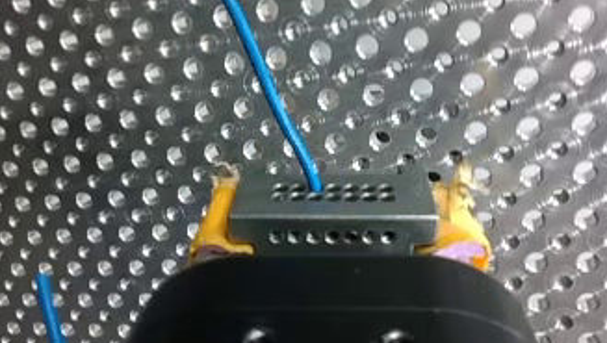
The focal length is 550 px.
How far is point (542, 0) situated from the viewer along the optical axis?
0.198 metres

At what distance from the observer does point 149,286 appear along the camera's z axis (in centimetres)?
30.2

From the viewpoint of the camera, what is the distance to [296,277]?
8.4 cm

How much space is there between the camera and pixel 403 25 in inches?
8.48

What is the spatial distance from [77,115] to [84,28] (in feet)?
0.143

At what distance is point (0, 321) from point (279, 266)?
0.328 m

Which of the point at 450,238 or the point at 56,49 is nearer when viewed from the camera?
the point at 450,238

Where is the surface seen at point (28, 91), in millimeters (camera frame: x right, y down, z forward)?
(-134, -39, 280)

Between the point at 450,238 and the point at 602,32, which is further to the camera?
the point at 602,32

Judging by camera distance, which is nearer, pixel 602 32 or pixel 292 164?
pixel 602 32

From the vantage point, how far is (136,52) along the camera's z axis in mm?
256

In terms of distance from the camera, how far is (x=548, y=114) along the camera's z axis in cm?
21.1

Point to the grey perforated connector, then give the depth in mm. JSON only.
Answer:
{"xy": [329, 215], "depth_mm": 113}

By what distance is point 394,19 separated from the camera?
8.51 inches

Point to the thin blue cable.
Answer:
(257,56)

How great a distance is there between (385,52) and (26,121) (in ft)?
0.608

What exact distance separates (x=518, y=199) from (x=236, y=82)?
13.0 centimetres

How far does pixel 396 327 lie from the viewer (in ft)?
0.242

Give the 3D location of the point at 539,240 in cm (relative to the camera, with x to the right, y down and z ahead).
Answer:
(9.9, 2.9, 22.9)
